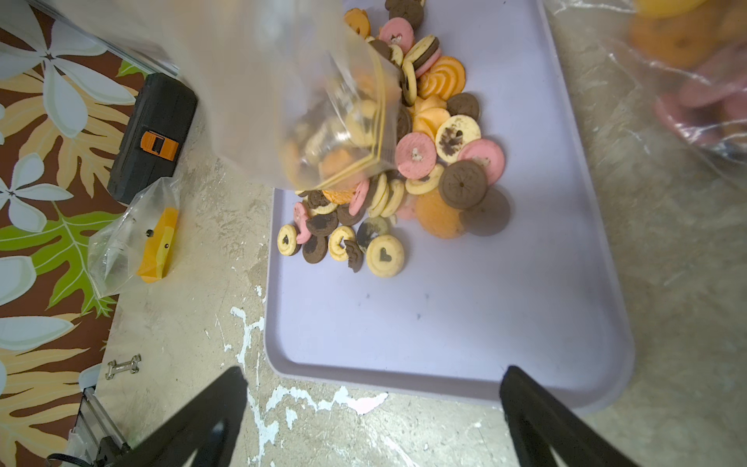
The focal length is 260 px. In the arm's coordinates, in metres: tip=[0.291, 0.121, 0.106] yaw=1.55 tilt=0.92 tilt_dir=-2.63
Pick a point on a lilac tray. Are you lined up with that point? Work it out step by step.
Lilac tray: pixel (445, 315)
Where the gripper would land if lowered vertically: (453, 355)
Offset right in the picture ≈ -0.003 m
Offset up in the picture ≈ 0.023 m
Picture right, in the arm's axes = (cos(yaw), sin(yaw)) = (cos(1.55), sin(1.55)) = (0.021, 1.000)
Picture up, in the arm's axes = (-sin(yaw), cos(yaw)) = (-1.000, 0.021)
Move = offset right * picture right + offset up * picture up = -0.003 * (0.021, 1.000) + 0.023 * (-1.000, 0.021) = (-0.023, -0.003) m
Target = tip + move = (0.291, 0.121) + (-0.023, -0.003) = (0.268, 0.118) m
Distance to move = sqrt((-0.023)^2 + (-0.003)^2) = 0.023 m
Lined up (within 0.02 m)? 0.023 >= 0.02, so no
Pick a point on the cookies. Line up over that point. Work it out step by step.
Cookies: pixel (416, 156)
Where the gripper would land if lowered vertically: (453, 355)
Offset right in the picture ≈ -0.010 m
Offset up in the picture ≈ 0.126 m
Picture right, in the arm's axes = (cos(yaw), sin(yaw)) = (cos(1.55), sin(1.55)) = (0.021, 1.000)
Picture up, in the arm's axes = (-sin(yaw), cos(yaw)) = (-1.000, 0.021)
Move = offset right * picture right + offset up * picture up = -0.010 * (0.021, 1.000) + 0.126 * (-1.000, 0.021) = (-0.126, -0.007) m
Target = tip + move = (0.291, 0.121) + (-0.126, -0.007) = (0.165, 0.114) m
Distance to move = sqrt((-0.126)^2 + (-0.007)^2) = 0.126 m
Lined up before moving (within 0.02 m)? 0.126 >= 0.02, so no
